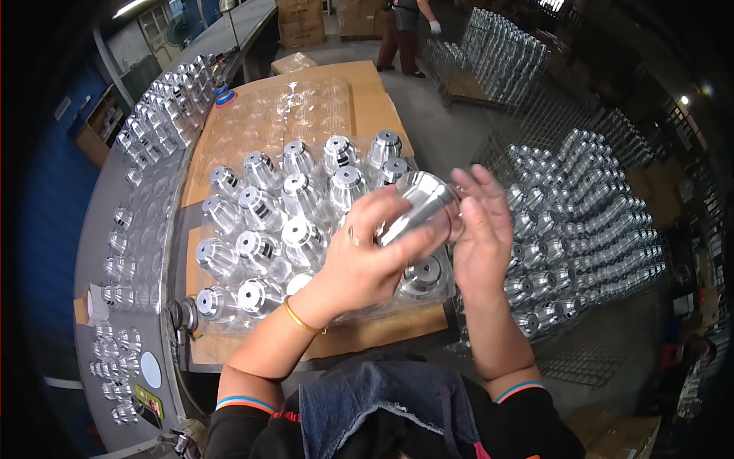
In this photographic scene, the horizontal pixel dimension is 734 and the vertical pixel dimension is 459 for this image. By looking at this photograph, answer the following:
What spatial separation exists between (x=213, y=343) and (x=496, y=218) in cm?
66.8

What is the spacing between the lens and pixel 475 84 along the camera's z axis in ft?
7.171

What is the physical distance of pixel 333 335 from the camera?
0.497 meters

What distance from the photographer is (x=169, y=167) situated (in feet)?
2.041

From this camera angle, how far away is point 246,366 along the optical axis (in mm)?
242

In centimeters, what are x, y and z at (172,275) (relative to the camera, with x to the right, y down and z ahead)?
(-65.7, 9.2, 51.9)

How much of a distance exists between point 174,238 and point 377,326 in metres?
0.706

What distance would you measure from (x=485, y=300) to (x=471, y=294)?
1.8 cm

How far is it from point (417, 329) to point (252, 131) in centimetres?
84.3

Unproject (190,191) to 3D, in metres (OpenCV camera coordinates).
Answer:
(-0.664, -0.190, 0.608)

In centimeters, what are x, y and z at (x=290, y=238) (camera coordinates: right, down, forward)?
(-16.9, -1.4, 41.9)

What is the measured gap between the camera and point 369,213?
7.28 inches

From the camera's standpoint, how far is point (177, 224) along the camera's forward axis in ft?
1.893

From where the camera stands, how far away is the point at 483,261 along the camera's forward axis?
0.689 ft

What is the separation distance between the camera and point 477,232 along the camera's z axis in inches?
8.00

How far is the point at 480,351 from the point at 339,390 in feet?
0.626

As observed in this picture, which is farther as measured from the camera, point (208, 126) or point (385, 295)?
point (208, 126)

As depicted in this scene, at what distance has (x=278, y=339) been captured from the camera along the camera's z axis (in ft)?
0.801

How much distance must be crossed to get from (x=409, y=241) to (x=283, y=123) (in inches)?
30.49
